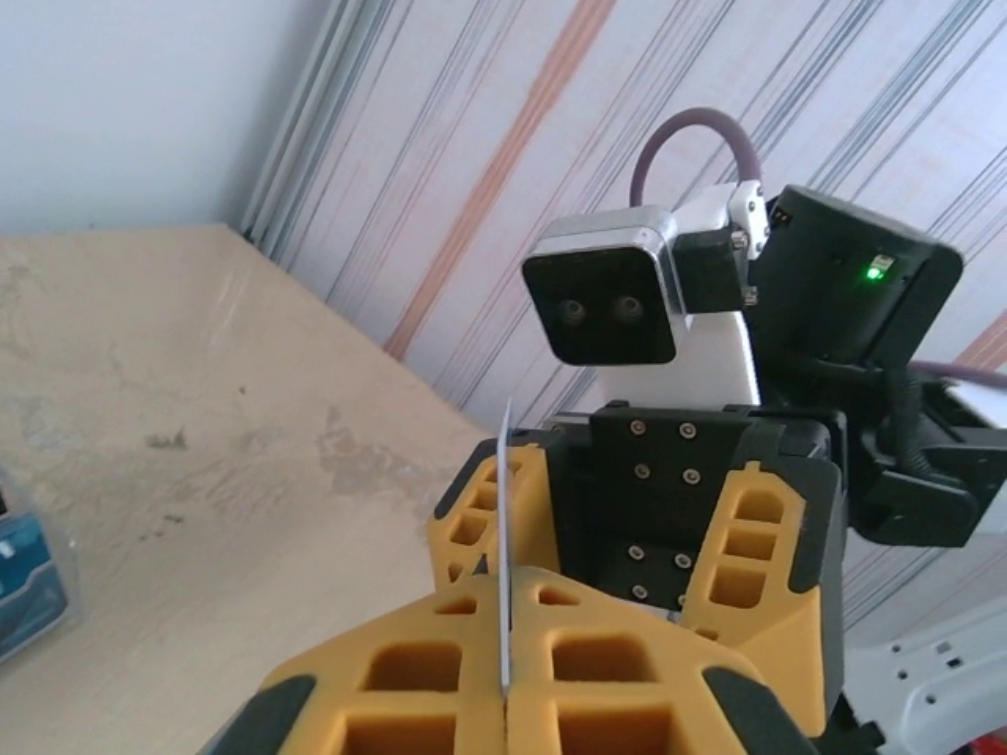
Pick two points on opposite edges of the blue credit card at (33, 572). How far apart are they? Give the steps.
Physical size ≈ 6.3 cm
Opposite edges: (33, 516), (33, 639)
Size in pixels = 639 - 516 = 123 px
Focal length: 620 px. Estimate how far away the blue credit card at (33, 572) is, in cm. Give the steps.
Depth = focal length · physical size / size in pixels = 620 · 6.3 / 123 = 31.8 cm
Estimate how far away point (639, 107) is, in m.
0.657
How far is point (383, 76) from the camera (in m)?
0.745
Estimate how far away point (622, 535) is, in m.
0.208
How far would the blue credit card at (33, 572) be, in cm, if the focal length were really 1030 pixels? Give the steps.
Depth = focal length · physical size / size in pixels = 1030 · 6.3 / 123 = 52.8 cm
